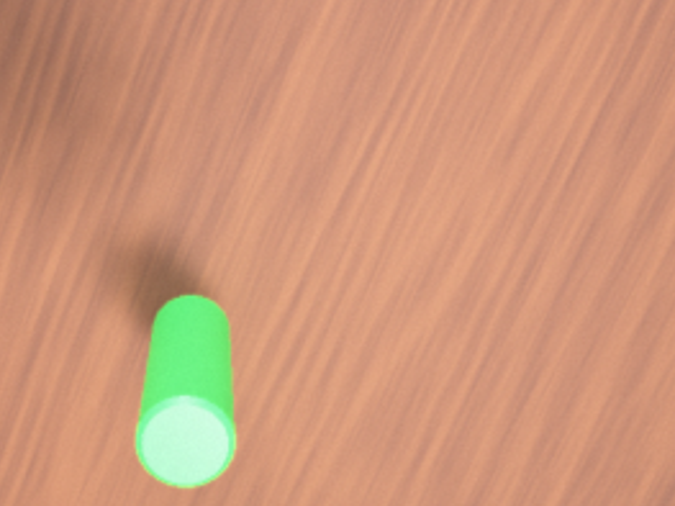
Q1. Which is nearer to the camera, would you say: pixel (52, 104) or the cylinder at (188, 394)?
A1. the cylinder at (188, 394)

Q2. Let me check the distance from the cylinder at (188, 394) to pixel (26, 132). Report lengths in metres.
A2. 0.096 m

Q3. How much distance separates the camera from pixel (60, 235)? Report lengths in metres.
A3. 0.283 m

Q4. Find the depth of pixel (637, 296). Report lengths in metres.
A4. 0.310 m

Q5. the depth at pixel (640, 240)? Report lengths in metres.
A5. 0.305 m

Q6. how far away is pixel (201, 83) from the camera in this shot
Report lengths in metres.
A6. 0.276 m

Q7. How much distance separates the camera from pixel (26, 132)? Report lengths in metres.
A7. 0.274 m

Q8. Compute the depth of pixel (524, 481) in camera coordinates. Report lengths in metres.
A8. 0.324 m

